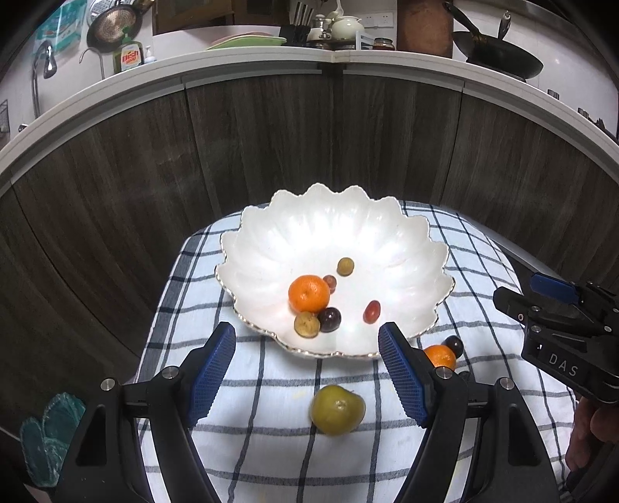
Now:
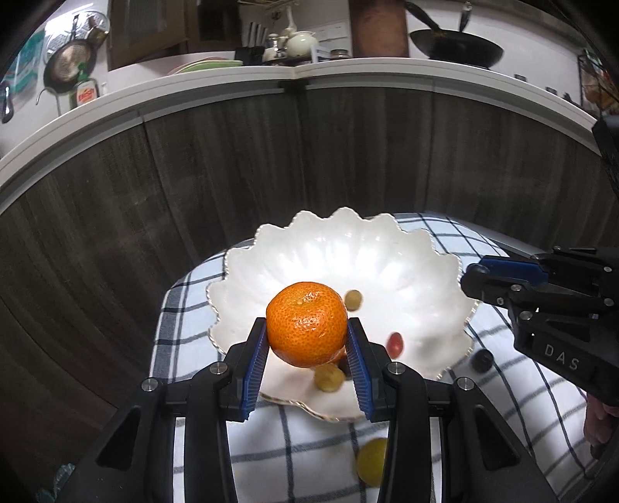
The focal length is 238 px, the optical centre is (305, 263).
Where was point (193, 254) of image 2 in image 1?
[216, 210]
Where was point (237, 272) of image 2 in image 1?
[249, 226]
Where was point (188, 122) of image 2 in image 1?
[226, 92]
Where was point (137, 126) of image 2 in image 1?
[178, 92]
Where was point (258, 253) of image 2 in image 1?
[271, 213]
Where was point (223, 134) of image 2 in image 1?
[258, 106]
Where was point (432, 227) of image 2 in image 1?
[439, 219]
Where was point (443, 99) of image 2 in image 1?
[470, 102]
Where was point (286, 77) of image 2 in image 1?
[325, 60]
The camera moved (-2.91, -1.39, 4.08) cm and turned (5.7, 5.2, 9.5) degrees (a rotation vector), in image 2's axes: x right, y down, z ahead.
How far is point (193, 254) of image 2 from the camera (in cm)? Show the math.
Match in image 1: (216, 210)
Lens distortion: too large to triangulate
Estimated depth ≈ 48.5 cm
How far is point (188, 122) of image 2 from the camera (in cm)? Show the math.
Match in image 1: (226, 92)
Lens distortion: too large to triangulate
Estimated depth ≈ 36.3 cm
